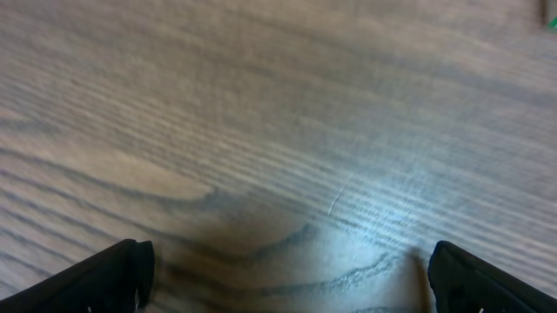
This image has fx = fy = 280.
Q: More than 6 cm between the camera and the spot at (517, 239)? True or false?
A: true
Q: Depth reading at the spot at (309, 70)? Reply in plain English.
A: The scene depth at the spot at (309, 70) is 13.1 cm.
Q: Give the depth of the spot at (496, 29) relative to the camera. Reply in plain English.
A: From the viewpoint of this photo, the spot at (496, 29) is 13.8 cm away.
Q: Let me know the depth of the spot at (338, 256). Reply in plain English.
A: The z-distance from the camera to the spot at (338, 256) is 10.3 cm.
